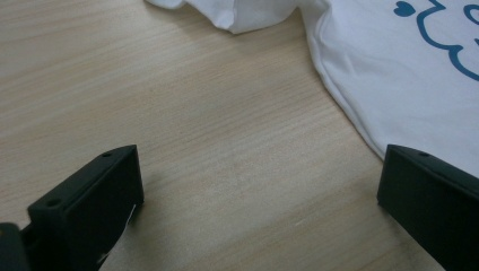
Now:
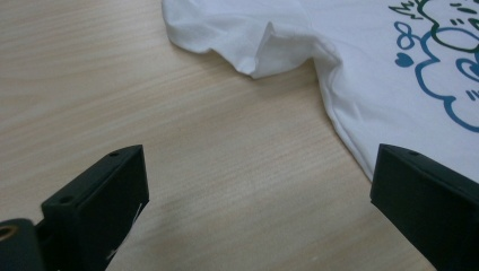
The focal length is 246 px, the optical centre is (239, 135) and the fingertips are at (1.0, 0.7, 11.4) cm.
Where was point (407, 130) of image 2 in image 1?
[406, 83]
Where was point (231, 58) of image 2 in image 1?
[207, 12]
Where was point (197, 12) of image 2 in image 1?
out of view
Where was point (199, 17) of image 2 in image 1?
out of view
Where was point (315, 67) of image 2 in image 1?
[303, 18]
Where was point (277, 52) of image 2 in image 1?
[257, 2]
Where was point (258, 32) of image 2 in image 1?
out of view
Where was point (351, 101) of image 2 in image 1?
[342, 52]
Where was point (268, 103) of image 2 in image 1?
[250, 59]
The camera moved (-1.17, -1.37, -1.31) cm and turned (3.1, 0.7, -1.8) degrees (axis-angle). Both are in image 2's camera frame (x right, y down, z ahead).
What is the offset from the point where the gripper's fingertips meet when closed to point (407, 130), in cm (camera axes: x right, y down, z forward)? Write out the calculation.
Match in image 1: (406, 83)
Lens distortion: small
With the camera's turn undone = (406, 83) rotated by (-3.1, -0.7, 1.8) degrees = (401, 102)
Shift in y = 102 - 130 = -28 px
Pixels from centre = 102 - 135 = -33 px
Depth = (focal length · move down - pixels from centre · move ahead) / shift = (246 · (-1.37) - (-33) · (-1.31)) / (-28) = (-337.02 - 43.23) / (-28) = -380.25 / (-28) = 13.6 cm
Right of the camera = (x - centre x) · depth / focal length = (407 - 239) · 13.6 / 246 = 9.3 cm
Down from the camera = (y - centre y) · depth / focal length = (130 - 135) · 13.6 / 246 = -0.3 cm
Offset = (right, down, depth) - fingertips = (9.3, -0.3, 13.6) - (1.0, 0.7, 11.4) = (8.3, -1.0, 2.2) cm
Between the fingers? no
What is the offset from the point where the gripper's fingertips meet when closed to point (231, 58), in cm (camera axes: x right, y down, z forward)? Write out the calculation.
Match in image 1: (207, 12)
Lens distortion: small
With the camera's turn undone = (207, 12) rotated by (-3.1, -0.7, 1.8) degrees = (208, 27)
Shift in y = 27 - 58 = -31 px
Pixels from centre = 27 - 135 = -108 px
Depth = (focal length · move down - pixels from centre · move ahead) / shift = (246 · (-1.37) - (-108) · (-1.31)) / (-31) = (-337.02 - 141.48) / (-31) = -478.5 / (-31) = 15.4 cm
Right of the camera = (x - centre x) · depth / focal length = (231 - 239) · 15.4 / 246 = -0.5 cm
Down from the camera = (y - centre y) · depth / focal length = (58 - 135) · 15.4 / 246 = -4.8 cm
Offset = (right, down, depth) - fingertips = (-0.5, -4.8, 15.4) - (1.0, 0.7, 11.4) = (-1.5, -5.5, 4.0) cm
Between the fingers? no
